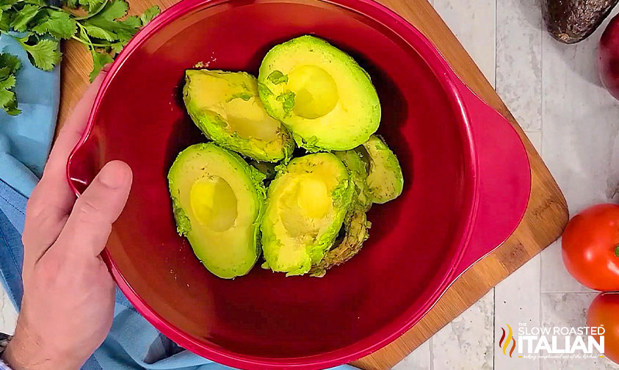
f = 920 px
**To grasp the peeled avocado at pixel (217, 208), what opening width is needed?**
6.2 cm

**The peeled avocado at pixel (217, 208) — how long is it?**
9.1 cm

